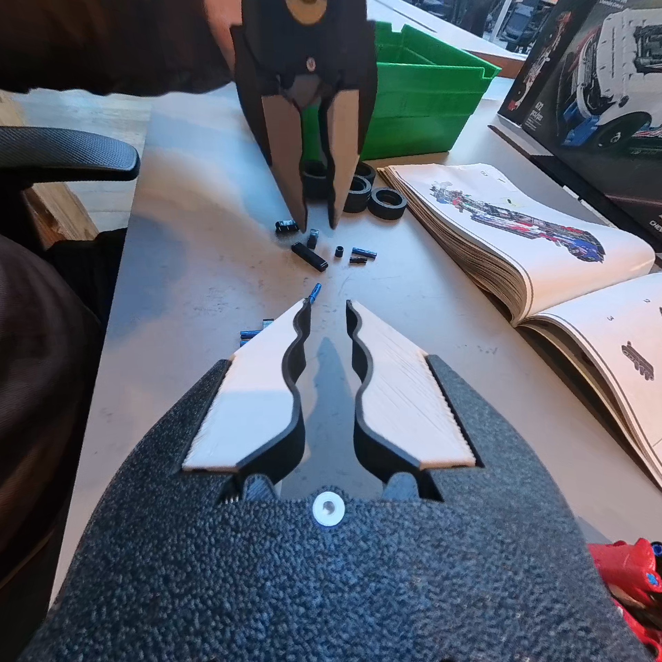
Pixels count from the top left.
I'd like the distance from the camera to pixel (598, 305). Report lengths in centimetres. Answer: Its depth is about 22.7 centimetres.
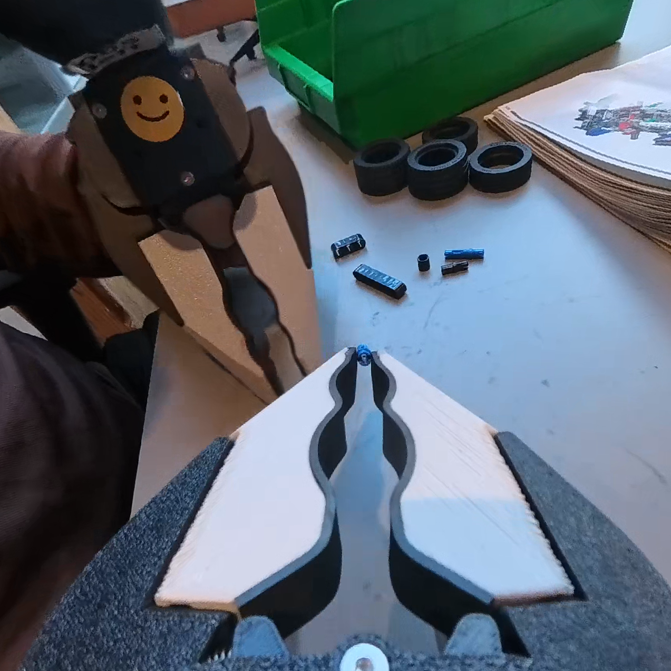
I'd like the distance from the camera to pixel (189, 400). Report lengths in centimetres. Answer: Its depth is about 24.9 centimetres.
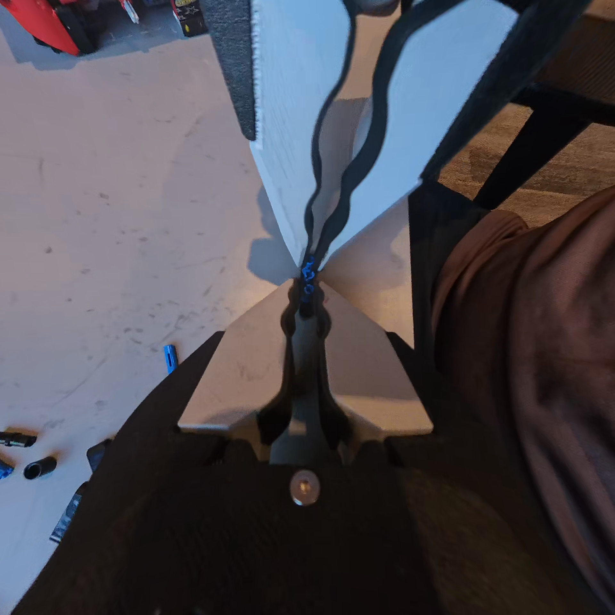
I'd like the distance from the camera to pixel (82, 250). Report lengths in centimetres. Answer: Its depth is about 14.7 centimetres.
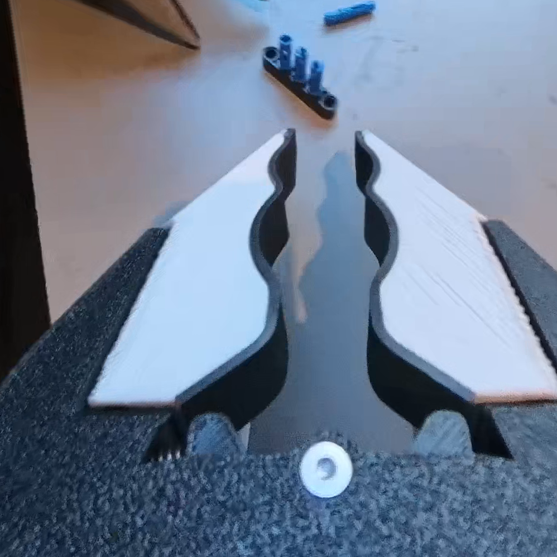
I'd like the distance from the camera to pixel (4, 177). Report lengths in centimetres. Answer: Its depth is about 25.2 centimetres.
